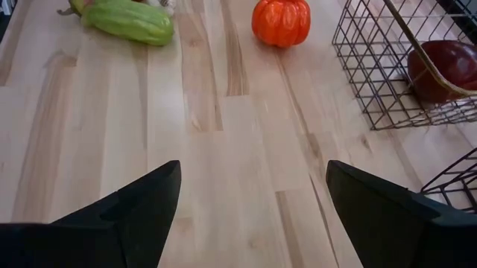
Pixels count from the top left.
In the hand cam, gripper up or down to aim squarely at the orange-yellow tomato at column 280, row 18? up
If we only count the gripper's forward direction, how far is the orange-yellow tomato at column 280, row 18 from the fingertips in m? Roughly is fine. Leave out the unit. 0.25
Side offset from my fingertips to the orange-yellow tomato at column 280, row 18 in m? Roughly is fine. right by 0.04
